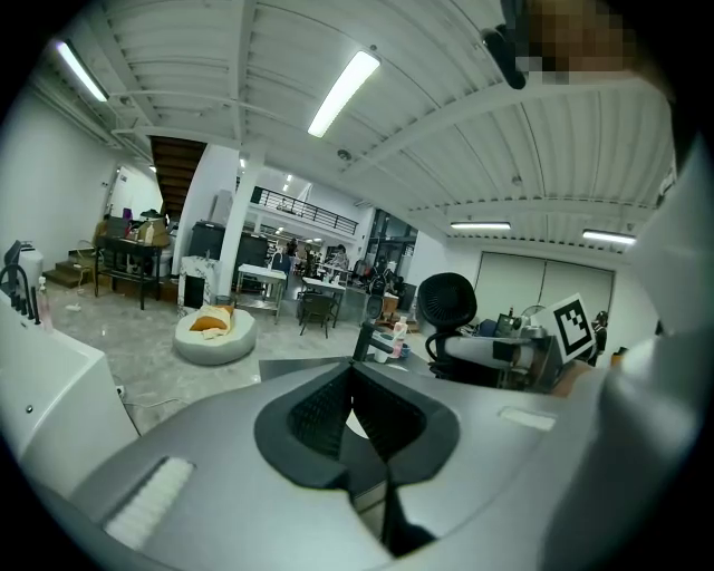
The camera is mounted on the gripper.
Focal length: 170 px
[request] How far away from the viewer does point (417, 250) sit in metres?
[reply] 5.48 metres.
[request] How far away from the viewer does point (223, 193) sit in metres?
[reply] 2.93 metres.
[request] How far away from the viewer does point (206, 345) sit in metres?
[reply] 1.15 metres.
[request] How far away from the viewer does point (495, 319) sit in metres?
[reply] 3.49 metres.
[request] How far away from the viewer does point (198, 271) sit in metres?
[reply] 1.70 metres.
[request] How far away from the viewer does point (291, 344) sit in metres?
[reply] 2.08 metres.
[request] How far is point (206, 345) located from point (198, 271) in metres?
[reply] 1.13 metres.
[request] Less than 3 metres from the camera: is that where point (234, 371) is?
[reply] Yes.
